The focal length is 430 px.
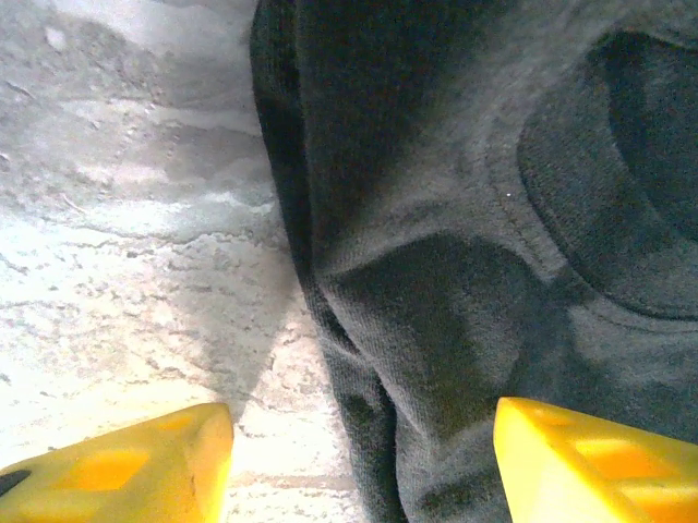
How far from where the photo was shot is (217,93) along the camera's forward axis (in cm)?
7.1

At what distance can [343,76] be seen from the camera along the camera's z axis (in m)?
0.070

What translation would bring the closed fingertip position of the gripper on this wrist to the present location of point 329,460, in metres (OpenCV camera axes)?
(-0.007, 0.015, 0.015)

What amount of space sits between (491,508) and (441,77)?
10.4 cm

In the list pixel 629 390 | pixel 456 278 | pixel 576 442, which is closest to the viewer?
pixel 576 442

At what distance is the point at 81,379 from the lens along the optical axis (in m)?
0.081

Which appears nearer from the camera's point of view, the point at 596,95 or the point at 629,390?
the point at 596,95

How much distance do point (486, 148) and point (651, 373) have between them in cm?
7.8

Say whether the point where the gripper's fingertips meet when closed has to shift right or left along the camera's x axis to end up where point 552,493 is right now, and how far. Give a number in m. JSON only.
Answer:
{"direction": "right", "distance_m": 0.030}

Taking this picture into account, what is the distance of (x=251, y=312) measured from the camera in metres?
0.087

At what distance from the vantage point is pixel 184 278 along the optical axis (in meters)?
0.080

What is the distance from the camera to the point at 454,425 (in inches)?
3.76

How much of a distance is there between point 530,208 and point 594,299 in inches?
1.17

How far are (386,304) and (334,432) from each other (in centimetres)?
4.1

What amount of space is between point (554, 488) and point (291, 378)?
0.055 m

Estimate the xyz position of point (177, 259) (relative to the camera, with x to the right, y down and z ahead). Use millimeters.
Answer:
(-33, 0, 79)

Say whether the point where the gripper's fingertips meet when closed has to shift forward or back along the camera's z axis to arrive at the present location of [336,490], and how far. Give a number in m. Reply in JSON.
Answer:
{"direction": "forward", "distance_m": 0.020}

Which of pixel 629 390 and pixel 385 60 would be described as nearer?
pixel 385 60

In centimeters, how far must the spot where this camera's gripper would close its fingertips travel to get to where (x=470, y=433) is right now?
2.7

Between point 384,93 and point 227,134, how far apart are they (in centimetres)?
2.8

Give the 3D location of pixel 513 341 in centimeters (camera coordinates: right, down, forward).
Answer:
(3.6, 1.8, 9.6)

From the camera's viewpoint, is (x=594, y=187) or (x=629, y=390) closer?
(x=594, y=187)

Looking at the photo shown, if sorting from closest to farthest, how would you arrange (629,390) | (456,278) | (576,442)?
(576,442)
(456,278)
(629,390)

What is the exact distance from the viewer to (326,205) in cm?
7.6

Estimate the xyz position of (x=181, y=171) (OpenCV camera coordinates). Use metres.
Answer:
(-0.030, -0.016, 0.074)

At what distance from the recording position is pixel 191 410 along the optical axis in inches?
3.31

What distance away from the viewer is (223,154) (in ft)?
0.246
